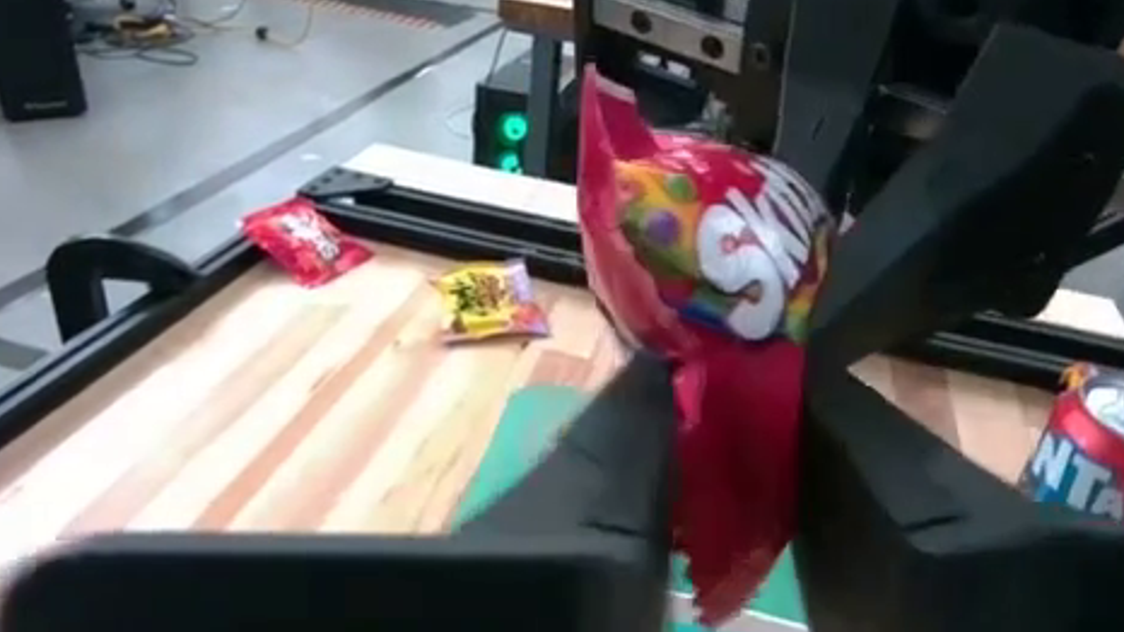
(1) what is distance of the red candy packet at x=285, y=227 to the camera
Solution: Its depth is about 61.9 centimeters.
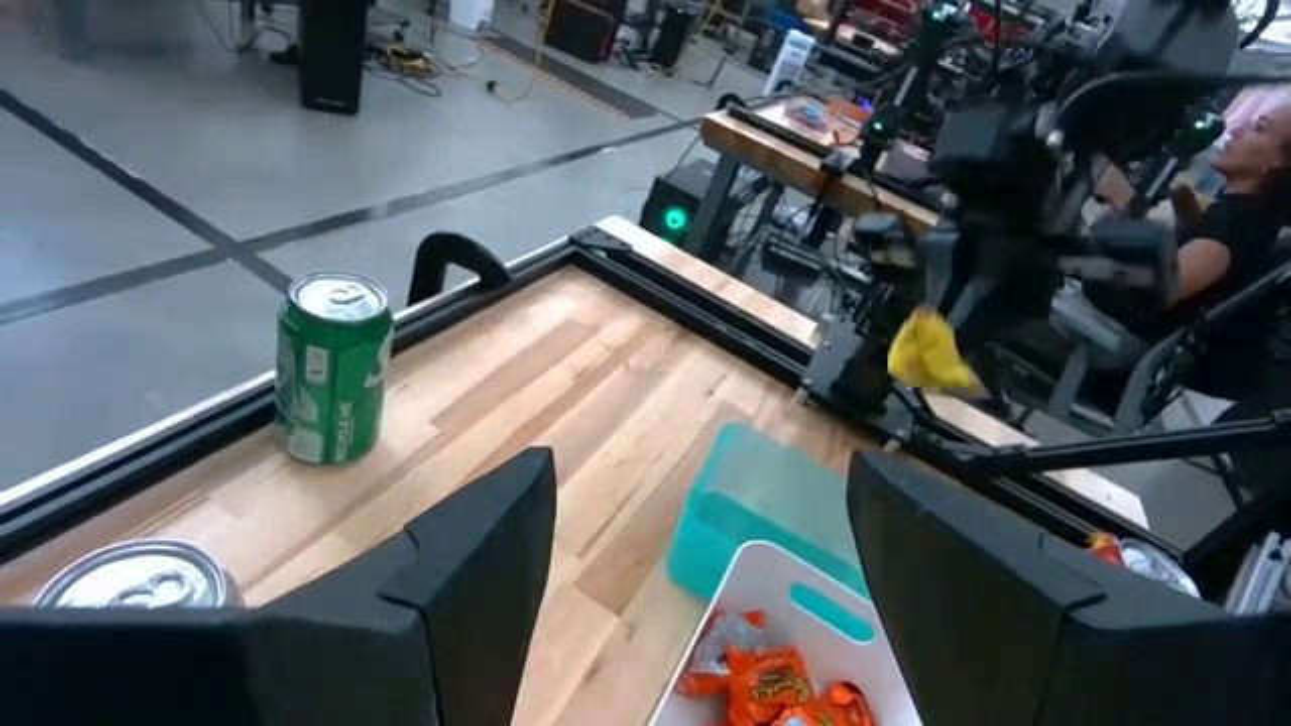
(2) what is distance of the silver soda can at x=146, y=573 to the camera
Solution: Its depth is about 23.2 centimeters.
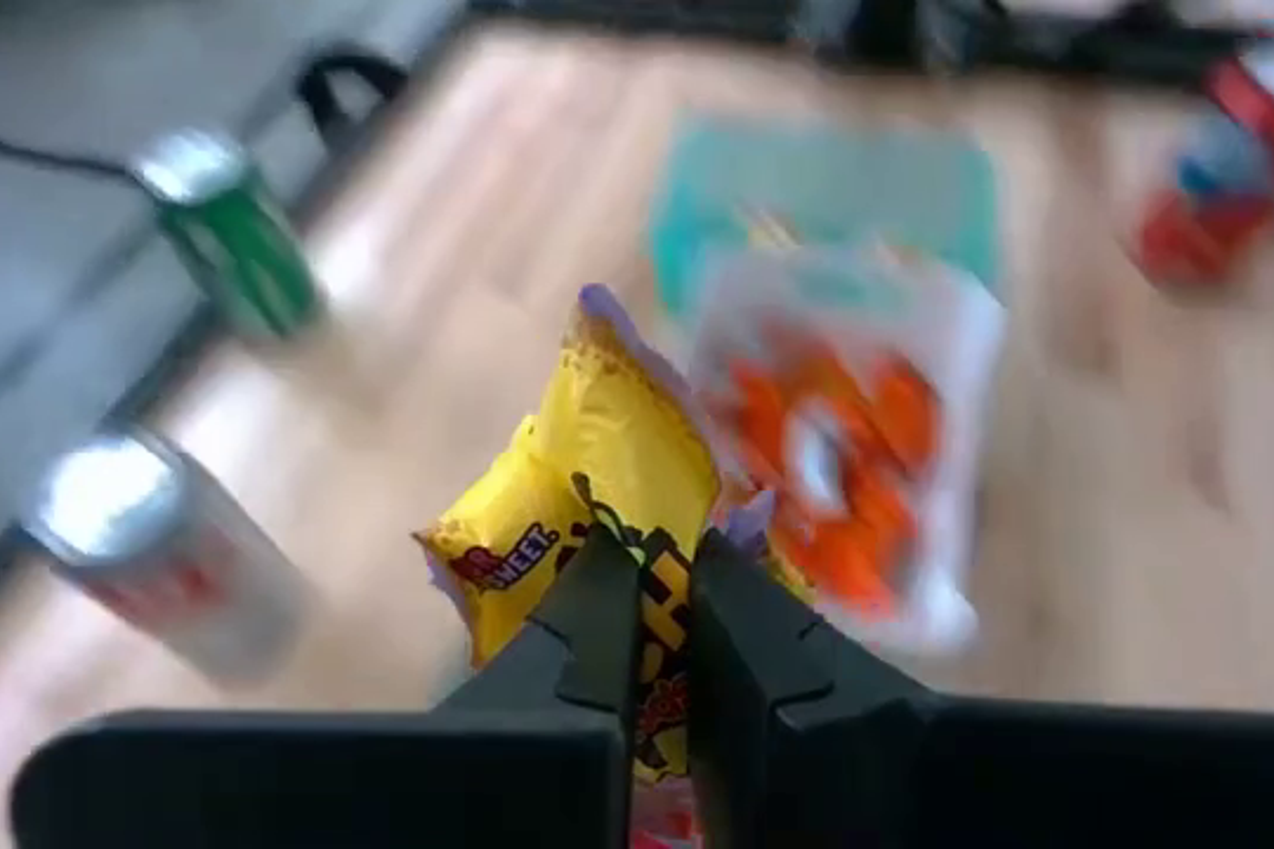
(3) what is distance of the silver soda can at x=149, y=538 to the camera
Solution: Its depth is about 28.1 centimeters.
